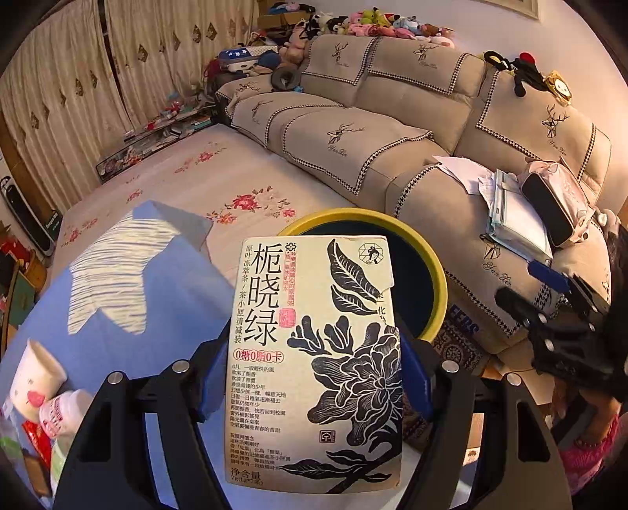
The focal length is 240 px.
* **the surface at (233, 173) distance to camera:** 1.288 m.
* **the cream tea box seen at (314, 361)-to-beige sofa seen at (393, 130) depth gap:** 0.868 m.
* **measured distance the cream tea box seen at (314, 361) to the surface at (314, 214):** 0.274 m.
* **the surface at (407, 79) / the beige sofa seen at (393, 130) distance:** 0.443 m.
* **the surface at (451, 304) z distance from camera:** 0.817 m.
* **lens-to-yellow-rimmed trash bin seen at (428, 251) distance:** 0.295 m.
